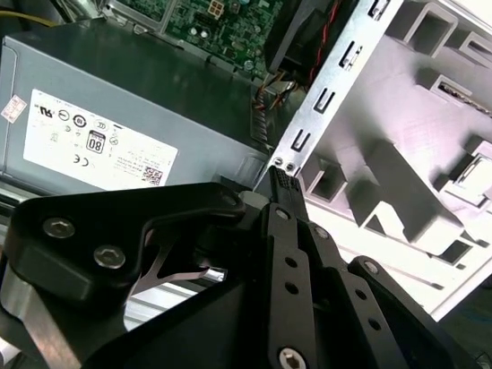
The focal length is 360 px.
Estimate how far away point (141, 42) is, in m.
0.260
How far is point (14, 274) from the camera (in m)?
0.074
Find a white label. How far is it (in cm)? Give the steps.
Location: (70, 141)
Edges: (28, 123), (166, 180)
Apparent size = √((166 − 28)² + (180 − 123)²) = 149 px
Physical size ≈ 7.8 cm
Depth = focal length × physical size ÷ apparent size = 360 × 7.8 ÷ 149 = 18.8 cm
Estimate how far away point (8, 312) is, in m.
0.081
